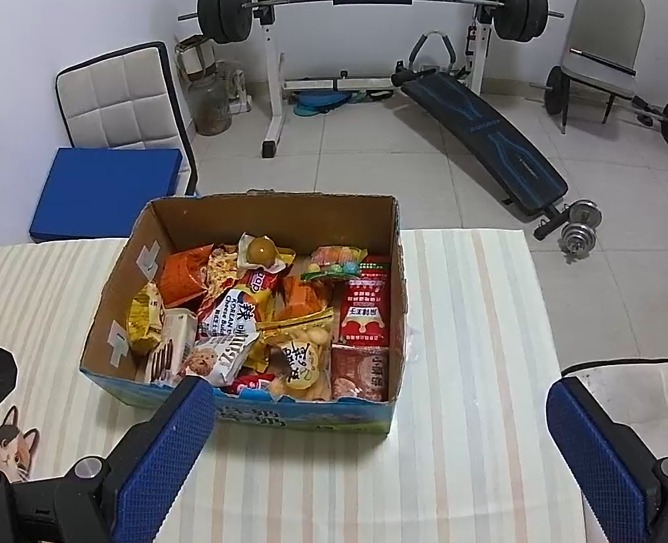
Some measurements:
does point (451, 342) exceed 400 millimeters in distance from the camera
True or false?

true

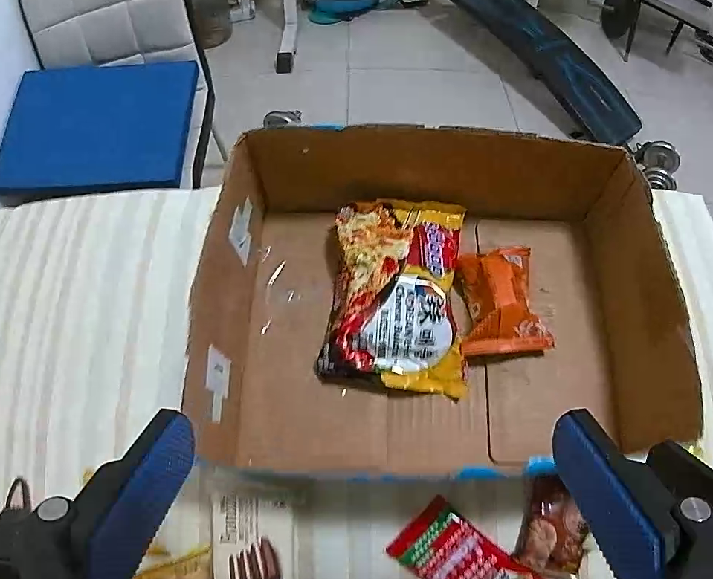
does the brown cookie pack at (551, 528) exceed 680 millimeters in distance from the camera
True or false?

false

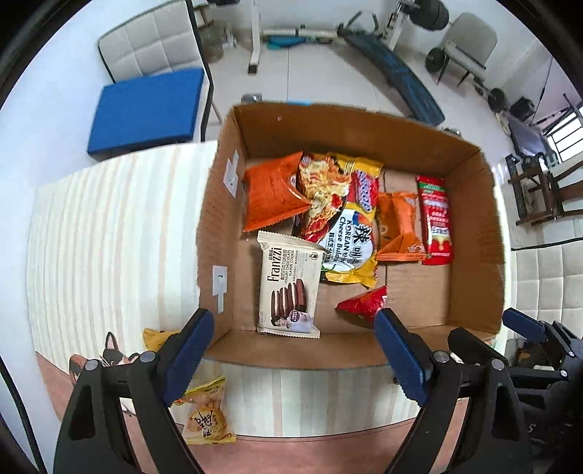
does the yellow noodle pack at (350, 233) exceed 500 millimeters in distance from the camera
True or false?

false

